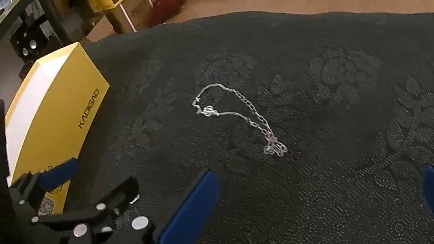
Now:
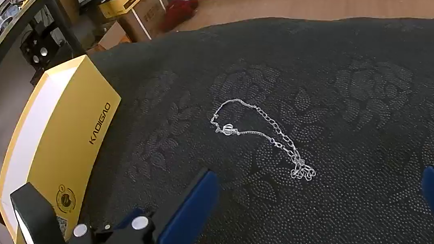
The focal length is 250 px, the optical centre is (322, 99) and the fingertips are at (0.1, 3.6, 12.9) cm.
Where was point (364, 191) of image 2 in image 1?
[332, 166]
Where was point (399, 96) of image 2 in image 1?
[368, 82]
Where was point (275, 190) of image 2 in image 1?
[249, 164]
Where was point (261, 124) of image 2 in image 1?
[239, 105]
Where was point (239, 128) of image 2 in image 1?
[218, 109]
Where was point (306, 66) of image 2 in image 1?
[282, 54]
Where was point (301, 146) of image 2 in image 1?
[274, 125]
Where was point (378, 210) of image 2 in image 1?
[344, 184]
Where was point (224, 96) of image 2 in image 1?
[206, 82]
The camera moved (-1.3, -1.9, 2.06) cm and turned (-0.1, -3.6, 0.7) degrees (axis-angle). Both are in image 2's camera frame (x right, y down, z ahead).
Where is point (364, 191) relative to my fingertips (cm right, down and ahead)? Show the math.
Match in image 1: (332, 166)
Lens distortion: too large to triangulate
Depth by eye ≈ 21.0 cm
Right of the camera ≈ 3.8 cm
Down from the camera ≈ 8.2 cm
Offset = (right, down, depth) - fingertips = (3.8, 8.2, 21.0) - (0.1, 3.6, 12.9) = (3.7, 4.6, 8.1) cm
Between the fingers? no
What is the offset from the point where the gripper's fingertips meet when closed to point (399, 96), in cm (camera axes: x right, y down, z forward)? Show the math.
Match in image 1: (368, 82)
Lens distortion: too large to triangulate
Depth by eye ≈ 26.9 cm
Right of the camera ≈ 8.6 cm
Down from the camera ≈ -0.3 cm
Offset = (right, down, depth) - fingertips = (8.6, -0.3, 26.9) - (0.1, 3.6, 12.9) = (8.5, -3.9, 14.0) cm
Between the fingers? no
